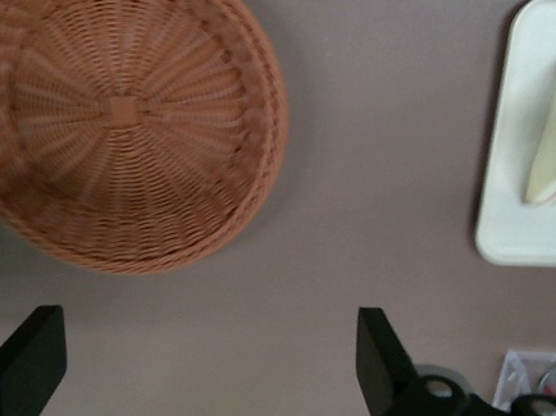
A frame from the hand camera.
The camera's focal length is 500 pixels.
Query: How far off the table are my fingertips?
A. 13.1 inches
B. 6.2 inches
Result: A.
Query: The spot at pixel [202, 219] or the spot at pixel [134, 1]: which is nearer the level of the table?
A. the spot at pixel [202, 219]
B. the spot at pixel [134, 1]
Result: B.
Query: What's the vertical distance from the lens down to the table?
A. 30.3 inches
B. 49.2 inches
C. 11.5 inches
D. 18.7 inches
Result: D.
